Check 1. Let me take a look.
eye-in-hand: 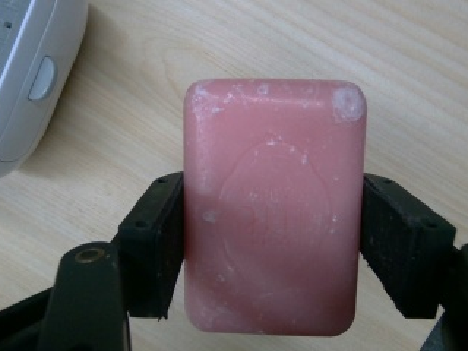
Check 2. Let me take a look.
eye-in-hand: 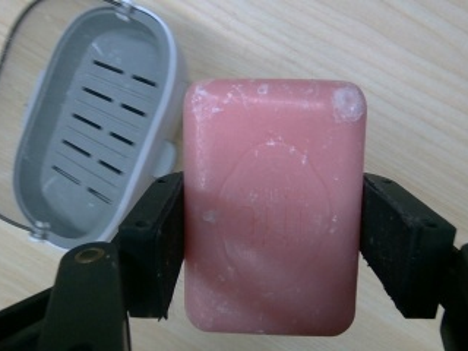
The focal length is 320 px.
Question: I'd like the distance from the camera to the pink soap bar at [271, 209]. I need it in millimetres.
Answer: 87 mm

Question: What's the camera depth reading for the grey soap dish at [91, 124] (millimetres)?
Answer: 178 mm

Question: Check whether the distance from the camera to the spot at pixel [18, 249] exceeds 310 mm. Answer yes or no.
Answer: No

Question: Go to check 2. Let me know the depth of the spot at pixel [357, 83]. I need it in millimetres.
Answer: 192 mm

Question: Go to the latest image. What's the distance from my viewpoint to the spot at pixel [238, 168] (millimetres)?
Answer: 86 mm

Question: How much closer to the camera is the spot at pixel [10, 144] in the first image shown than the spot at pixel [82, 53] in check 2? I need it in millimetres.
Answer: 38 mm

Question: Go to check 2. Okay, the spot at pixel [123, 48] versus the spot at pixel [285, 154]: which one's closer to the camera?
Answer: The spot at pixel [285, 154]

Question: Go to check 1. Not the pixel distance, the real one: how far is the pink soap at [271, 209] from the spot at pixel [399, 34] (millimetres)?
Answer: 148 mm

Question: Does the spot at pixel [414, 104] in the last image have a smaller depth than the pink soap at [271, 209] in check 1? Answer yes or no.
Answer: No

